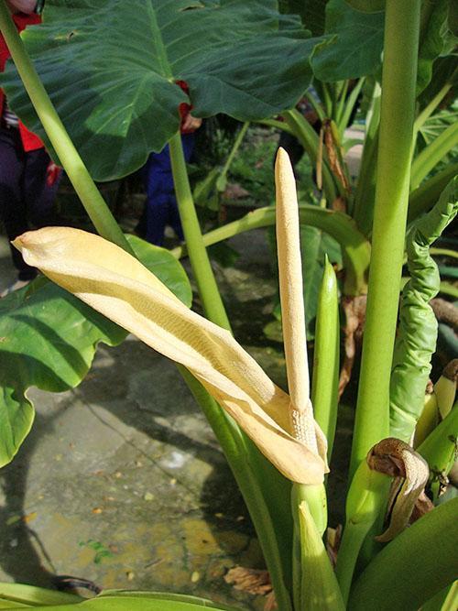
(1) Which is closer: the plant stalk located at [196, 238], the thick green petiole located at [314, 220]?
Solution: The plant stalk
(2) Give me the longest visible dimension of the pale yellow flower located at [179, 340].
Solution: 25.1 cm
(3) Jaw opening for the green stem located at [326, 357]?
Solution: 1.9 cm
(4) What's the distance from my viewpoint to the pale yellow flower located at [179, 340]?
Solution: 69.5 cm
